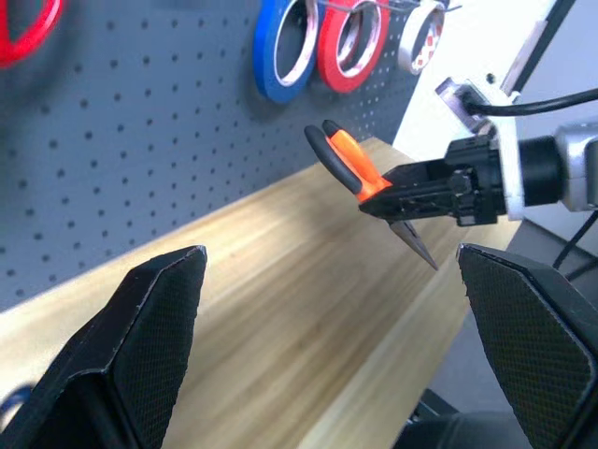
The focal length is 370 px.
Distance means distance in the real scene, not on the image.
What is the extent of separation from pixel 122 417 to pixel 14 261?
32.0 centimetres

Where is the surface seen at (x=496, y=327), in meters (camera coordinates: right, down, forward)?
(0.047, 0.024, 0.085)

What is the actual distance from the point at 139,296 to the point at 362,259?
1.284ft

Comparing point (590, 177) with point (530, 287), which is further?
point (590, 177)

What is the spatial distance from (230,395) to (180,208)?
0.711 ft

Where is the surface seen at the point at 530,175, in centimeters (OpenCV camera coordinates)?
(15.6, -3.3, 24.2)

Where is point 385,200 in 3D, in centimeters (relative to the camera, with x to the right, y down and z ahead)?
(7.0, -1.9, 28.9)

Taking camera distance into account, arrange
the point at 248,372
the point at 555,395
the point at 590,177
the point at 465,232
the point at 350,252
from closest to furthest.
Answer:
the point at 555,395 < the point at 590,177 < the point at 248,372 < the point at 350,252 < the point at 465,232

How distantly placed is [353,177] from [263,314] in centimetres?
15.9

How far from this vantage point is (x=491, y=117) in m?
0.231

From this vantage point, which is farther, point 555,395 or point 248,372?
point 248,372

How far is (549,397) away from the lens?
66 mm

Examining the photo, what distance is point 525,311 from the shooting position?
7.4cm

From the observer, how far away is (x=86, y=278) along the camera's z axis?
32.8cm

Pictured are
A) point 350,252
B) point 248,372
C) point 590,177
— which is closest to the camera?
point 590,177

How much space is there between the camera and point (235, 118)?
0.401m

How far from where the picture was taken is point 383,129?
2.413ft

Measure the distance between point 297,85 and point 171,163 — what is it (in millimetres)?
161

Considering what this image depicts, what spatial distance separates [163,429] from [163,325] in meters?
0.021

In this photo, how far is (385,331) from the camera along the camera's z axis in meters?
0.373

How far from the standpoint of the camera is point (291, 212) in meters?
0.474

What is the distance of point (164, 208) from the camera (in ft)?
1.318

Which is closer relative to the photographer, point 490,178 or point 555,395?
point 555,395
